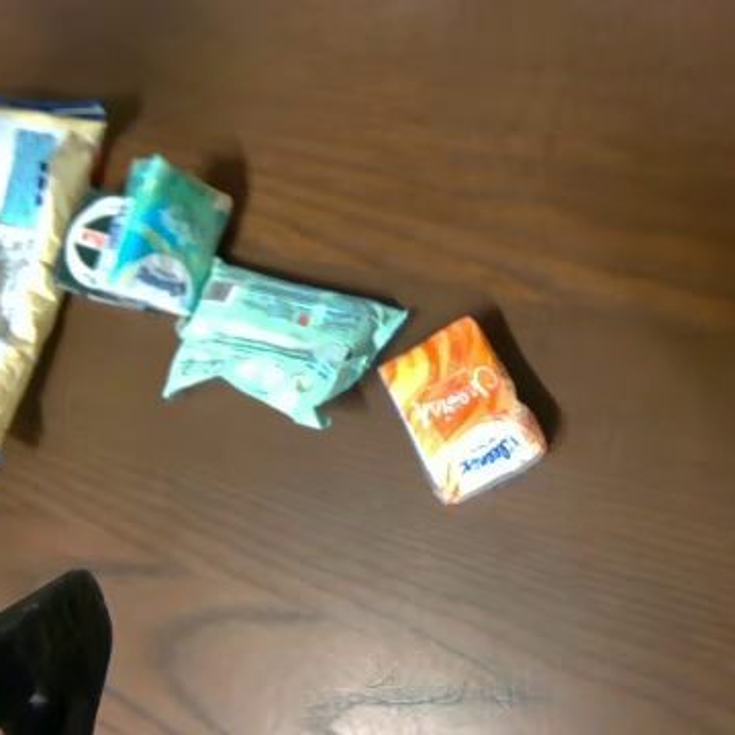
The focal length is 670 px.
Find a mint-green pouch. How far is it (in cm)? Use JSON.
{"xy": [288, 337], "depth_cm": 33.1}
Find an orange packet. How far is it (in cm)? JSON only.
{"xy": [478, 437], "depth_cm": 29.4}
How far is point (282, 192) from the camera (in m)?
0.38
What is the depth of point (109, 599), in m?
0.36
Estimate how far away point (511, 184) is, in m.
0.35
